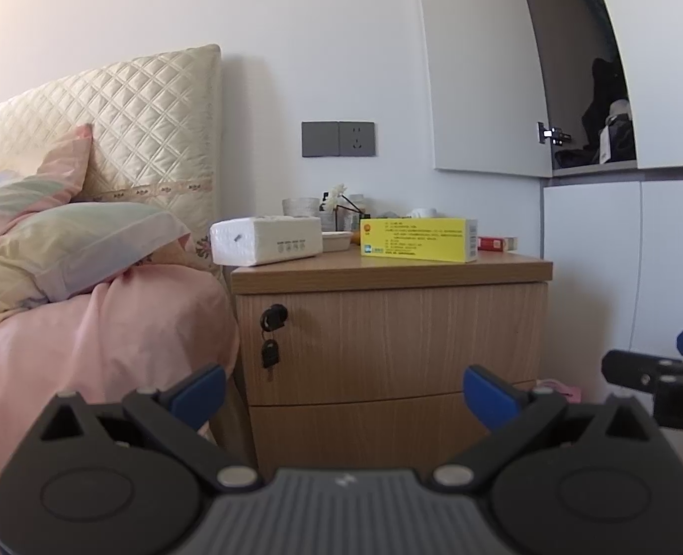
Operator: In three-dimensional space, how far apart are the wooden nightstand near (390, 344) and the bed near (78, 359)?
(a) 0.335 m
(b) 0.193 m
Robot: a
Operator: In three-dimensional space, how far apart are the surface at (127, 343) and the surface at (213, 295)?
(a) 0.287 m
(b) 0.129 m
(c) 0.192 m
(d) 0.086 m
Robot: a
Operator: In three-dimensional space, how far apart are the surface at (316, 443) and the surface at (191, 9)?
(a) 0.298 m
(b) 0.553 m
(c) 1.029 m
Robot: c
